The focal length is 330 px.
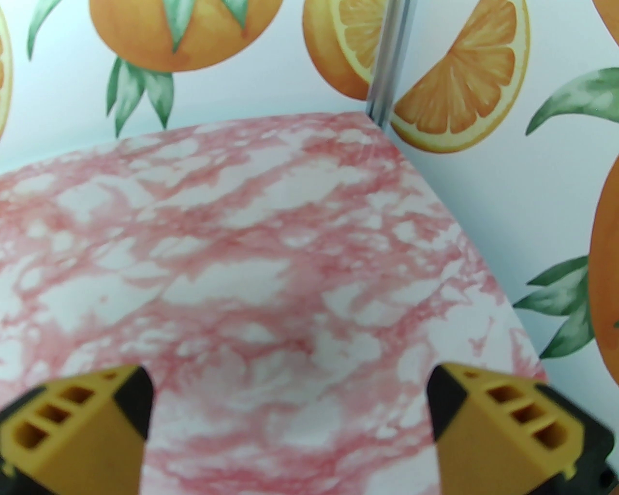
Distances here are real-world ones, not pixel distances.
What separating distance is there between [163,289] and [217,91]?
0.305 m

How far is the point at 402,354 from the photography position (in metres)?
0.237

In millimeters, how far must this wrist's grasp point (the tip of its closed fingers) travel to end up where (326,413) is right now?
141

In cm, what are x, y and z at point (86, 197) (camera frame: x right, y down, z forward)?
(-24.3, -4.3, 32.5)

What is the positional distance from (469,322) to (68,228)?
42.4 centimetres

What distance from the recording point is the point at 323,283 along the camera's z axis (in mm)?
279

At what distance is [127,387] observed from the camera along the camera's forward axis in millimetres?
77

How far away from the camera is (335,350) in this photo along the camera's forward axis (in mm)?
238

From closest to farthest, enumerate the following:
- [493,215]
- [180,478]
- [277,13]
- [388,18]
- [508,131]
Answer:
[180,478] < [508,131] < [493,215] < [277,13] < [388,18]

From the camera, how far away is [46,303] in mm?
230

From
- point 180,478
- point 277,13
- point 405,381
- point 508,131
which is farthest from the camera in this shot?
point 277,13

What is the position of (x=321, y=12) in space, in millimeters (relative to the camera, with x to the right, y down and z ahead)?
(44, -313, 375)

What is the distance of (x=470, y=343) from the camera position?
24.4 cm

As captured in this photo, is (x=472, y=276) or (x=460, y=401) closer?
(x=460, y=401)

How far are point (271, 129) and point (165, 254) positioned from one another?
242mm

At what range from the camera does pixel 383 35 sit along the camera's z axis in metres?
0.411

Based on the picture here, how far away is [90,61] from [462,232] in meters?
0.530

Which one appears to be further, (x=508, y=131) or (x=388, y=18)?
(x=388, y=18)

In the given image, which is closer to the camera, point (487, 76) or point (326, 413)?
point (326, 413)

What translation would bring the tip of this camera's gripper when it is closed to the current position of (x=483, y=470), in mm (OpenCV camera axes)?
(46, 10, -40)

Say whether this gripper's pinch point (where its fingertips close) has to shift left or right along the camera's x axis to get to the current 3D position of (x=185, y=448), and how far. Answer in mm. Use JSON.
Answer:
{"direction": "left", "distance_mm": 75}

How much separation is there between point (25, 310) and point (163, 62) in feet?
1.161

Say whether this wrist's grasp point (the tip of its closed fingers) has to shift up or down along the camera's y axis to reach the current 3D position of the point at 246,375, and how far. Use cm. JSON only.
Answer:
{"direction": "down", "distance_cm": 5.5}

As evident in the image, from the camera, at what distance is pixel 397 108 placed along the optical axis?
0.485 meters

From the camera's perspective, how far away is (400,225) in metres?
0.333

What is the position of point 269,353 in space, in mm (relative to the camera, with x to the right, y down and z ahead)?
(-16, 91, 233)

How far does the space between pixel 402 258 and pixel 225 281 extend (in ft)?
0.553
